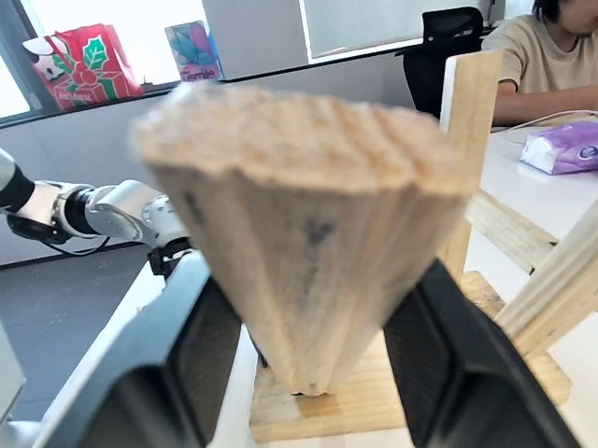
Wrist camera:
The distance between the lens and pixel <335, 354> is 9.3 cm.
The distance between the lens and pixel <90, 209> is 32.2 cm.
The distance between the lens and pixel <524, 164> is 57.5 cm.
